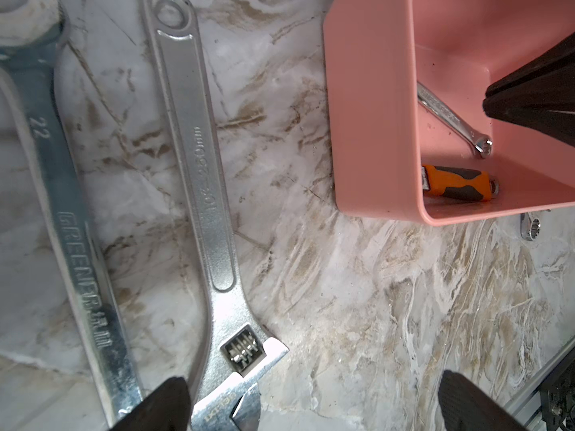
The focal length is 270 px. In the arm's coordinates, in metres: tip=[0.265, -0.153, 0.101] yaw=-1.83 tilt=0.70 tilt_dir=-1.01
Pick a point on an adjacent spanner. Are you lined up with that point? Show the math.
Adjacent spanner: pixel (478, 139)
Spot straight below the gripper: (250, 327)
Offset right in the image ≈ 0.234 m
Offset up in the image ≈ 0.146 m
Image right, in the arm's axes = (cos(yaw), sin(yaw)) = (cos(-1.83), sin(-1.83)) = (-0.256, -0.967)
Image up, in the arm's axes = (-sin(yaw), cos(yaw)) = (0.967, -0.256)
Move = offset right * image right + offset up * image up = 0.234 * (-0.256, -0.967) + 0.146 * (0.967, -0.256) = (0.081, -0.264) m
Target = tip + move = (0.265, -0.153) + (0.081, -0.264) = (0.346, -0.417) m
Distance to move = sqrt(0.081^2 + (-0.264)^2) = 0.276 m
Lined up (within 0.02 m)? 0.276 >= 0.02, so no
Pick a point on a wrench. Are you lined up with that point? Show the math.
Wrench: pixel (240, 350)
Spot straight below the gripper: (250, 327)
Offset right in the image ≈ -0.006 m
Offset up in the image ≈ -0.012 m
Image right, in the arm's axes = (cos(yaw), sin(yaw)) = (cos(-1.83), sin(-1.83)) = (-0.256, -0.967)
Image up, in the arm's axes = (-sin(yaw), cos(yaw)) = (0.967, -0.256)
Move = offset right * image right + offset up * image up = -0.006 * (-0.256, -0.967) + (-0.012) * (0.967, -0.256) = (-0.010, 0.009) m
Target = tip + move = (0.265, -0.153) + (-0.010, 0.009) = (0.255, -0.144) m
Distance to move = sqrt((-0.010)^2 + 0.009^2) = 0.013 m
Lined up (within 0.02 m)? 0.013 < 0.02, so yes
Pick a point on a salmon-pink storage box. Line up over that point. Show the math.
Salmon-pink storage box: pixel (454, 36)
Spot straight below the gripper: (250, 327)
Offset right in the image ≈ 0.166 m
Offset up in the image ≈ 0.212 m
Image right, in the arm's axes = (cos(yaw), sin(yaw)) = (cos(-1.83), sin(-1.83)) = (-0.256, -0.967)
Image up, in the arm's axes = (-sin(yaw), cos(yaw)) = (0.967, -0.256)
Move = offset right * image right + offset up * image up = 0.166 * (-0.256, -0.967) + 0.212 * (0.967, -0.256) = (0.163, -0.215) m
Target = tip + move = (0.265, -0.153) + (0.163, -0.215) = (0.428, -0.368) m
Distance to move = sqrt(0.163^2 + (-0.215)^2) = 0.270 m
Lined up before the move (within 0.02 m)? 0.270 >= 0.02, so no
